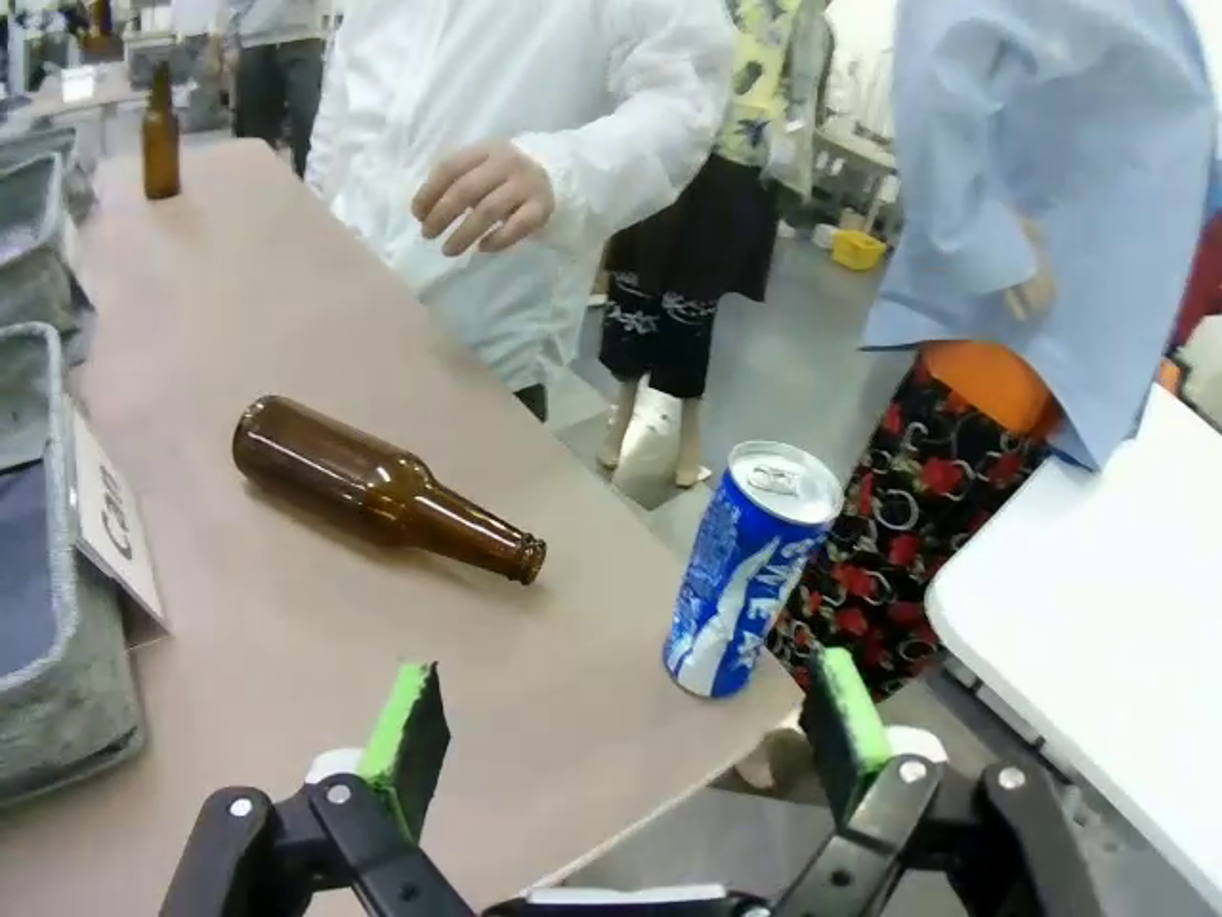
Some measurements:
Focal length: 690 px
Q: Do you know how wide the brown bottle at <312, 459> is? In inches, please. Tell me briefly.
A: The brown bottle at <312, 459> is approximately 2.1 inches in width.
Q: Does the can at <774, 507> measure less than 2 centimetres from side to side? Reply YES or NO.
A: NO
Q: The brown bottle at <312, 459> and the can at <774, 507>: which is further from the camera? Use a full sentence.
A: In this photo, of the brown bottle at <312, 459> and the can at <774, 507>, the more distant one is the brown bottle.
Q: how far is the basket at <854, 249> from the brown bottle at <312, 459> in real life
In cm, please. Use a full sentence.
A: The straight-line distance between the brown bottle at <312, 459> and the basket at <854, 249> is 411.9 centimetres.
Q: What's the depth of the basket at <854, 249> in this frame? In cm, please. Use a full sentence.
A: Measured from the camera, the basket at <854, 249> is 387.3 centimetres away.
